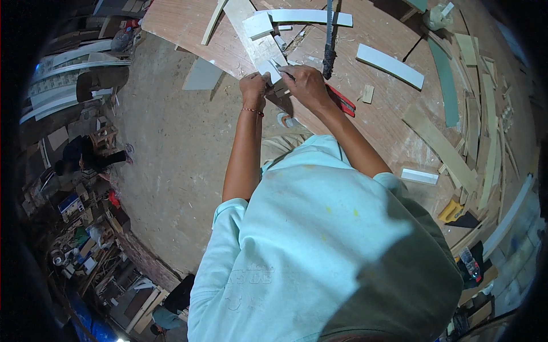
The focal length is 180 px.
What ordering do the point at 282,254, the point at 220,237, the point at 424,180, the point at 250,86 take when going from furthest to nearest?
the point at 424,180 > the point at 250,86 > the point at 220,237 > the point at 282,254

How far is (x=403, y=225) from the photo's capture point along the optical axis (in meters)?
0.17

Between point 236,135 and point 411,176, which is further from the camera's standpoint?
point 411,176

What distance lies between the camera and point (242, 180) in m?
0.31

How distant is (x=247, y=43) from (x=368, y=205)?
1.569 ft

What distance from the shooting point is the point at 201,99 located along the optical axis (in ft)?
4.11

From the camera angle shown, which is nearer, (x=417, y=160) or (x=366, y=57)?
(x=366, y=57)

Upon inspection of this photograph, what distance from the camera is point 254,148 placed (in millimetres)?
323

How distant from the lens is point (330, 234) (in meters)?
0.19

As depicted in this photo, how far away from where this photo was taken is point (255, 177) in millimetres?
315

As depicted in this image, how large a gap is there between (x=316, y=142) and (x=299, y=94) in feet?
0.55

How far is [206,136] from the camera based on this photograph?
140.8cm

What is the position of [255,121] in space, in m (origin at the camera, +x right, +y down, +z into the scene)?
(-0.053, -0.107, 0.322)

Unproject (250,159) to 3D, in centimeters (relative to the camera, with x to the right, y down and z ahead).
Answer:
(-6.0, -3.2, 31.3)

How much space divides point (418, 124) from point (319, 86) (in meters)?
0.30

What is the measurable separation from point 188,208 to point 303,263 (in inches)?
81.45

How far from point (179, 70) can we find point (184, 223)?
1839 millimetres

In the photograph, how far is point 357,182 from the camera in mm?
238

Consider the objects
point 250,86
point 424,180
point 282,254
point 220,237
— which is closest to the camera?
point 282,254

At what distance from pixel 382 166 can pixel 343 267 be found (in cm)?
22.6

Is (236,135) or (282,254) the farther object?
(236,135)

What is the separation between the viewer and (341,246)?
0.583ft

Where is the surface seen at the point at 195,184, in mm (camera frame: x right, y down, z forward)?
(-915, 75, 1659)
